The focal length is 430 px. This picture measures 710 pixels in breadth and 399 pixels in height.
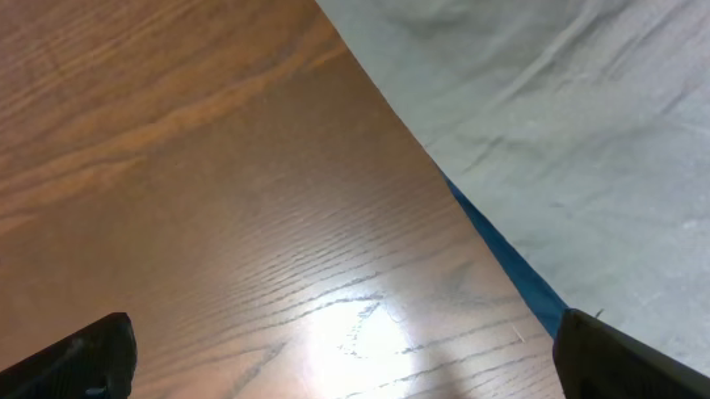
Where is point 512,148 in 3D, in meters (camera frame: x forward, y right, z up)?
(0.308, 0.113, 0.036)

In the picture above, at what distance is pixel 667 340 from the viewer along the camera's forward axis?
330 millimetres

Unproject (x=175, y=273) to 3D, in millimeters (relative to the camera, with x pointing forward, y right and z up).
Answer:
(341, -146, -60)

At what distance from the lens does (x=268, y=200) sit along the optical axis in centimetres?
32.6

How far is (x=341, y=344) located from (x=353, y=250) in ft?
0.262

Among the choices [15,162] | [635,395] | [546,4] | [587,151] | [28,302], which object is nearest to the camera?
[635,395]

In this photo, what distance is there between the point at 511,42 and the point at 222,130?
21.6cm

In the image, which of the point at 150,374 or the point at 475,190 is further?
the point at 150,374

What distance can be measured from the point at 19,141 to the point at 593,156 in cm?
43.7

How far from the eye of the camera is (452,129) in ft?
1.010

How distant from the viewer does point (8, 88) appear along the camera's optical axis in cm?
31.7

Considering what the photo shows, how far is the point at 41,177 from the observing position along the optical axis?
330 mm

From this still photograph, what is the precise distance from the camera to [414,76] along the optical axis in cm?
30.1

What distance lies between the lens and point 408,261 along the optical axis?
13.02 inches

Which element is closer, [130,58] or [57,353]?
[57,353]

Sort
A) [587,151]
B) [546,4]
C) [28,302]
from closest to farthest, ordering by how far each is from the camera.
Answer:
[546,4] < [587,151] < [28,302]

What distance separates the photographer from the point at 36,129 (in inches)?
12.71

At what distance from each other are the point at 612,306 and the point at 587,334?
0.962ft

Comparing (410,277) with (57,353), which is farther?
(410,277)

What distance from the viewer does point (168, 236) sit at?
33.5 centimetres

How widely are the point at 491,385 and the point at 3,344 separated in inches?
16.37

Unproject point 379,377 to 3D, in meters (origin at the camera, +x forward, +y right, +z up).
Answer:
(0.349, 0.020, -0.144)

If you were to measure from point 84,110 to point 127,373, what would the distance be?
0.293 meters
